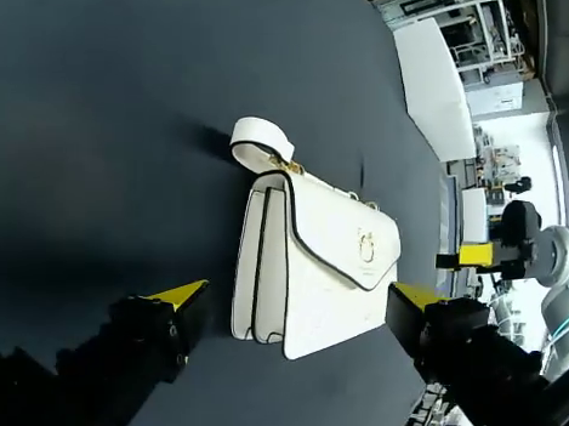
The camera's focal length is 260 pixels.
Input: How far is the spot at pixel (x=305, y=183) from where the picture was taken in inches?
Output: The distance between the lens and the spot at pixel (x=305, y=183) is 7.8 inches.
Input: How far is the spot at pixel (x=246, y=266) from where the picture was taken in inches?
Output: The distance between the lens and the spot at pixel (x=246, y=266) is 7.7 inches.
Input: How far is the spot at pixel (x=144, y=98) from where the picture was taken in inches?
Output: The distance between the lens and the spot at pixel (x=144, y=98) is 6.1 inches.
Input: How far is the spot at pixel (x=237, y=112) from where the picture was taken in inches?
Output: The distance between the lens and the spot at pixel (x=237, y=112) is 8.3 inches.
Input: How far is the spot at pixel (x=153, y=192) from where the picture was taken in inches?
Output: The distance between the lens and the spot at pixel (x=153, y=192) is 6.3 inches.
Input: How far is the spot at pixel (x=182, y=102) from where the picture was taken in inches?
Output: The distance between the lens and the spot at pixel (x=182, y=102) is 6.9 inches.
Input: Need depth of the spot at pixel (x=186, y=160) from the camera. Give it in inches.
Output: Relative to the camera, the spot at pixel (x=186, y=160) sits at a depth of 7.0 inches.
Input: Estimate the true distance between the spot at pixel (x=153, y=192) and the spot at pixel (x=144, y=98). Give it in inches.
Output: Straight-line distance, the spot at pixel (x=153, y=192) to the spot at pixel (x=144, y=98): 2.7 inches.
